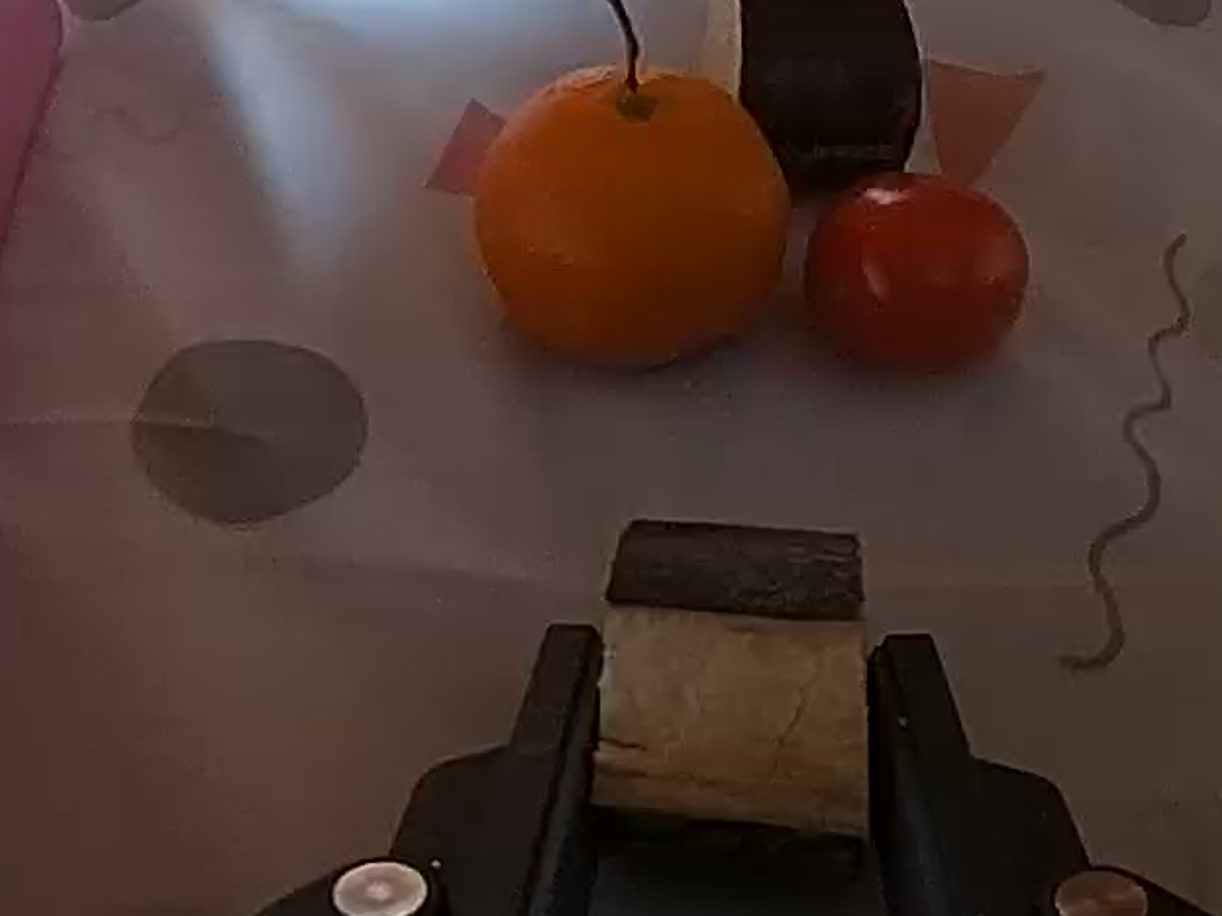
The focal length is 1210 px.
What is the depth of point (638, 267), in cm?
14.5
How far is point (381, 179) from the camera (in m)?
0.180
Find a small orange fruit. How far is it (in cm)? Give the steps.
Pixel: (626, 214)
Endpoints: (475, 216), (787, 216)
Apparent size = 787 − 475 = 312 px
Actual size ≈ 4.0 cm
Depth = focal length × actual size / apparent size = 1210 × 4.0 / 312 = 15.5 cm
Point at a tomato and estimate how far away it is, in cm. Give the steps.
Pixel: (911, 259)
Endpoints: (805, 272), (1026, 272)
Apparent size = 1026 − 805 = 221 px
Actual size ≈ 3.0 cm
Depth = focal length × actual size / apparent size = 1210 × 3.0 / 221 = 16.4 cm
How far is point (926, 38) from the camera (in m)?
0.228
